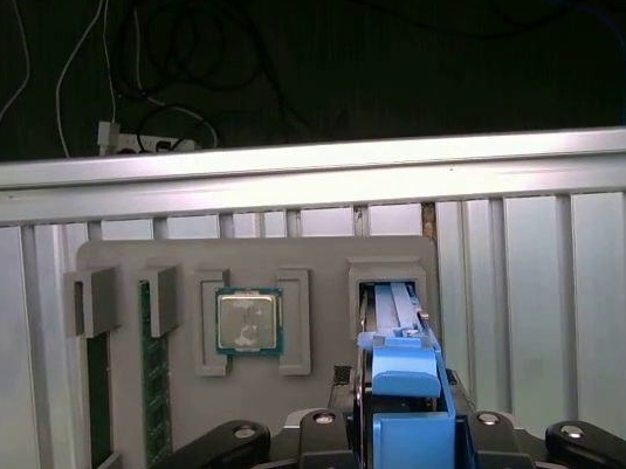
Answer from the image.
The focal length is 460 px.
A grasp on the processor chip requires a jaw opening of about 35 millimeters.
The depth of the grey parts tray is 266 millimeters.
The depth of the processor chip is 255 millimeters.
